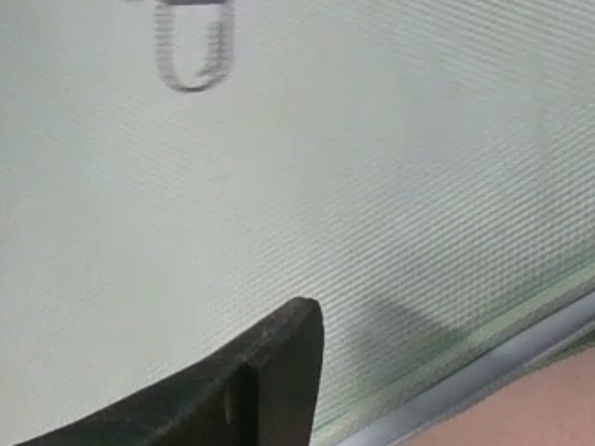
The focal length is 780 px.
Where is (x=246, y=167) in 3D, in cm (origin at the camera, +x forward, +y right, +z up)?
(18.2, -1.0, 1.2)

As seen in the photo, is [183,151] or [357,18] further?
[183,151]

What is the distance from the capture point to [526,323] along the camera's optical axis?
0.492 ft

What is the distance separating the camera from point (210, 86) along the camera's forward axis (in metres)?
0.184

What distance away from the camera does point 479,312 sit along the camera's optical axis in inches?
6.15

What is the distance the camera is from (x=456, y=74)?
157 millimetres

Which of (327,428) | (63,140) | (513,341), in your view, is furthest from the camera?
(63,140)

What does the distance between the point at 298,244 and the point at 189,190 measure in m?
0.032

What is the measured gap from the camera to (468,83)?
0.156 m

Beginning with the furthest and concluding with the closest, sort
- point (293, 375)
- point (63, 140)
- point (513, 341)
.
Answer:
point (63, 140)
point (513, 341)
point (293, 375)

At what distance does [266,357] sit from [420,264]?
2.30 inches

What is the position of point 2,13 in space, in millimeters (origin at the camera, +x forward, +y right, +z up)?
(218, -72, 53)

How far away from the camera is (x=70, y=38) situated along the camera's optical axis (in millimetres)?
205

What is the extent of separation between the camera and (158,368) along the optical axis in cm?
20.6

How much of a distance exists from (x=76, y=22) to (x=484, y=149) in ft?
0.348

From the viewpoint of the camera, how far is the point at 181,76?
18.7 cm

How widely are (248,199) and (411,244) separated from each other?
0.040m

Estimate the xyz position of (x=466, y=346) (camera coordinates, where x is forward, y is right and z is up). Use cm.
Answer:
(15.8, 3.5, -2.6)

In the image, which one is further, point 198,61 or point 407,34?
point 198,61

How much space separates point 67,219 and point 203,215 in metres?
0.041

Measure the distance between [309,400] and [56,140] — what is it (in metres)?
0.105

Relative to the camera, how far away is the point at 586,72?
0.146 metres

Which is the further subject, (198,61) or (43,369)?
(43,369)
